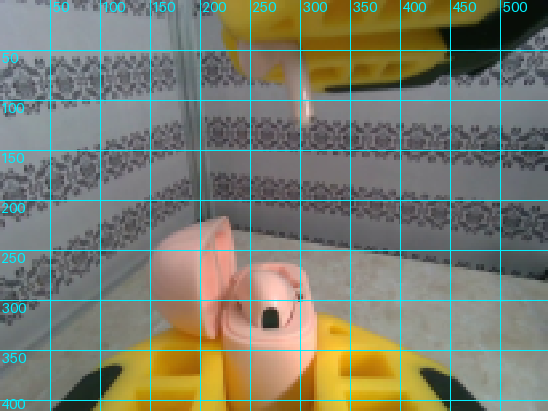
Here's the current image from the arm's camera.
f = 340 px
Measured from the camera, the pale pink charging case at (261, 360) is 2.5 in away.
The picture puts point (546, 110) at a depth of 20.4 in.
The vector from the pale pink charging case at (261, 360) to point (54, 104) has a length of 21.8 in.
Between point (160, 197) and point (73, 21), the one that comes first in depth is point (73, 21).
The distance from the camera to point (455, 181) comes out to 24.1 in.
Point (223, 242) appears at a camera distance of 3.7 in.
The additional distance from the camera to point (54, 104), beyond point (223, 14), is 16.0 in.
